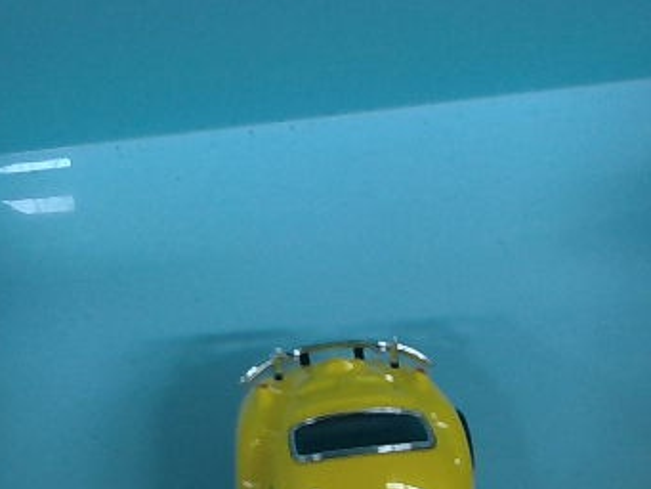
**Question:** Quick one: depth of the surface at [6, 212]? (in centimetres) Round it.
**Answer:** It's 23 centimetres away.

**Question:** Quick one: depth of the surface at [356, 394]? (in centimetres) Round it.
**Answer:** It's 15 centimetres away.

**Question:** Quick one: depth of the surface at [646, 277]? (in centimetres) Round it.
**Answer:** It's 22 centimetres away.

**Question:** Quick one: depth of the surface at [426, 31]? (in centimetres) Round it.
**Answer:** It's 20 centimetres away.

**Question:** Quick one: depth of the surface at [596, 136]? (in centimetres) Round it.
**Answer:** It's 23 centimetres away.

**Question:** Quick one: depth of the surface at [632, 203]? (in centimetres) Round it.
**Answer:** It's 23 centimetres away.

